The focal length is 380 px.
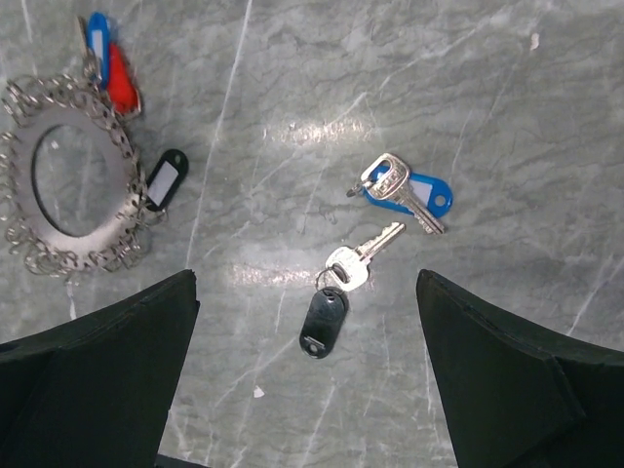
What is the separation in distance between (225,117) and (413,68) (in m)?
0.117

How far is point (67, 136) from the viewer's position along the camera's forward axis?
28.9 cm

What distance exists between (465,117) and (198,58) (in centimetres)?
16.6

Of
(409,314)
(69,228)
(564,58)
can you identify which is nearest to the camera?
(564,58)

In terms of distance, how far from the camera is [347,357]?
0.239m

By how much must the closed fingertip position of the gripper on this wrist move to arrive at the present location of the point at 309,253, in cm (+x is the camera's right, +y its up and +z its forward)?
(-0.1, 0.6, 8.7)

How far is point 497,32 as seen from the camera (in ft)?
0.601

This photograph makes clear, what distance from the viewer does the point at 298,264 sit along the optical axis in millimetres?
240

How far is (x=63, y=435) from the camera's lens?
0.074 m

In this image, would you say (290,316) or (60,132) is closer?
(290,316)

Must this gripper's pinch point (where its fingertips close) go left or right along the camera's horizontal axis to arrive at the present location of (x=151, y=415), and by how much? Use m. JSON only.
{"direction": "left", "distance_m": 0.043}

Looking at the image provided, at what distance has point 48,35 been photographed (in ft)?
0.915

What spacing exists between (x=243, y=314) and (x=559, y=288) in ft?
0.618

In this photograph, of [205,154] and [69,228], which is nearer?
[205,154]

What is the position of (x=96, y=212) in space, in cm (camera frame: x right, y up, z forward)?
(-17.1, 1.5, 29.2)

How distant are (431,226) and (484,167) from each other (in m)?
0.040

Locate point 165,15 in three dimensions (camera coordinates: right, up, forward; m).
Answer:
(-0.099, 0.139, 0.243)

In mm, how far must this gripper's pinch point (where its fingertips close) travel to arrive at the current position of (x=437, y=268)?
94

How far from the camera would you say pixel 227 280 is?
0.261 m

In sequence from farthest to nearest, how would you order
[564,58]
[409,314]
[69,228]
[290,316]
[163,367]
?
[69,228], [290,316], [409,314], [564,58], [163,367]

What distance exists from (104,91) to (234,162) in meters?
0.114

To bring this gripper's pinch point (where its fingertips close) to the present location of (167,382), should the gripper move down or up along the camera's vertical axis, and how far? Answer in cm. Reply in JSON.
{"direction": "down", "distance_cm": 2.9}

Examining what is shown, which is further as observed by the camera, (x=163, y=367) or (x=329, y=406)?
(x=329, y=406)

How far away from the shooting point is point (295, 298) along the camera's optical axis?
0.804 feet

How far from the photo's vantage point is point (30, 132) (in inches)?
11.87

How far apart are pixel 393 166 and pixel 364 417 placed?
15.8cm

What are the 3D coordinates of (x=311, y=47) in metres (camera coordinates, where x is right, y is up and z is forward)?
(-0.004, 0.104, 0.215)
